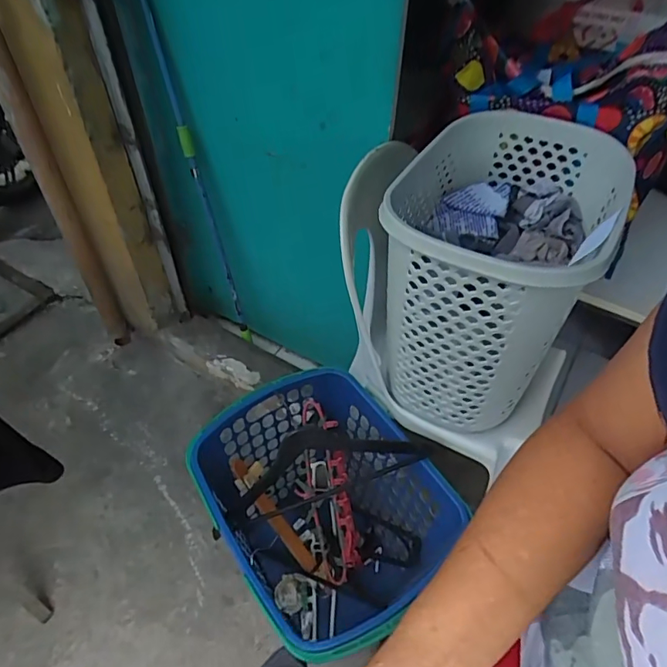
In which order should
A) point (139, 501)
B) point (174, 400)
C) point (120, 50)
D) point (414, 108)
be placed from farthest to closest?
point (174, 400)
point (139, 501)
point (414, 108)
point (120, 50)

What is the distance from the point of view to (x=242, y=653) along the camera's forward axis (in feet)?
3.397

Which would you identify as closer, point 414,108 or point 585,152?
point 585,152

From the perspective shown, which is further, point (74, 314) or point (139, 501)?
point (74, 314)

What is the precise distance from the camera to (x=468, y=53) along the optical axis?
0.951 metres

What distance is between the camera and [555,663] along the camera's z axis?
1.062 feet

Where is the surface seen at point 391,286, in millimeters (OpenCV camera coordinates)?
(89, -72, 763)

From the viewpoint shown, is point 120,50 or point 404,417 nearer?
point 120,50

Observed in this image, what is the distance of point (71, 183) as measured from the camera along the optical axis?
1.051 meters

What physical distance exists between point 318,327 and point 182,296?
42.4 centimetres

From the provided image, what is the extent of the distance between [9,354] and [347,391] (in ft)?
3.321

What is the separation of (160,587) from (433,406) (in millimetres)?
743

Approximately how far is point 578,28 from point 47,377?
1.562m

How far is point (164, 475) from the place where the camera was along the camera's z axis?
1.266m

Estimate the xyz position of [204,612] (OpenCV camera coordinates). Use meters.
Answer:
(-0.277, 0.602, 1.082)

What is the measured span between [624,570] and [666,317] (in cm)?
13.0

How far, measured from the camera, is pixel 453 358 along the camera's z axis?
0.765 meters

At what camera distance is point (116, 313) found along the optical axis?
1372 millimetres

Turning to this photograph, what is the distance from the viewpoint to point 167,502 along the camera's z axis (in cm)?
122.7

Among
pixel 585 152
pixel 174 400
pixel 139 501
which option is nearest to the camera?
pixel 585 152

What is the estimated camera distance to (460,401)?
0.834 metres

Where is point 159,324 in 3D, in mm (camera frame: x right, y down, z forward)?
(-493, -25, 1420)

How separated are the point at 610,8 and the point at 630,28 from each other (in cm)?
9.9
